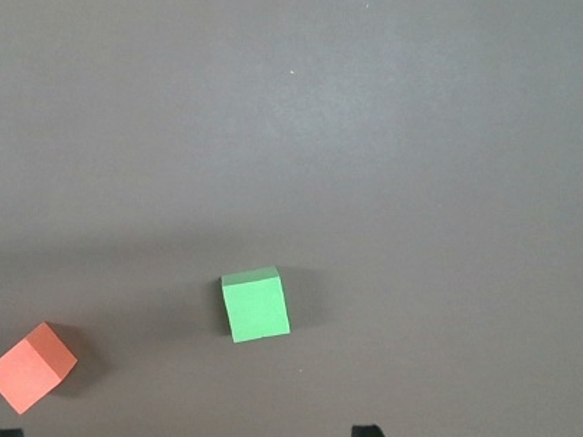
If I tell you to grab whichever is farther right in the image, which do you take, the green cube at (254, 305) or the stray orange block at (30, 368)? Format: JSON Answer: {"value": "the green cube"}
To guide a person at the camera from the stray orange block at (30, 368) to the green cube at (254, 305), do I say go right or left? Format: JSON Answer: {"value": "right"}
